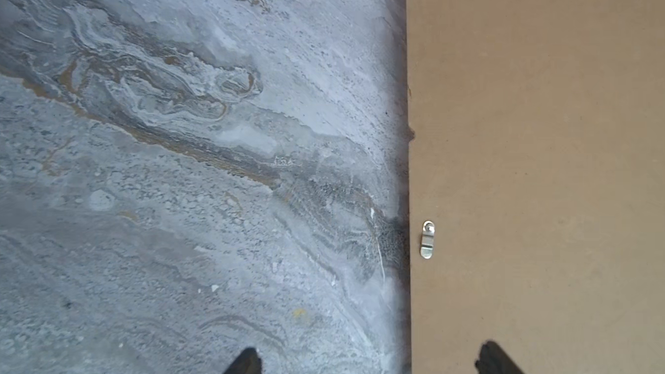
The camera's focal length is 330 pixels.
[request] Work out how far left or right the board @ x=623, y=150 is from the claw. [m]
[reply] 0.171 metres to the right
[request] With 0.069 metres more along my pointing direction, would I still be short of the board @ x=623, y=150? True or false?
[reply] true
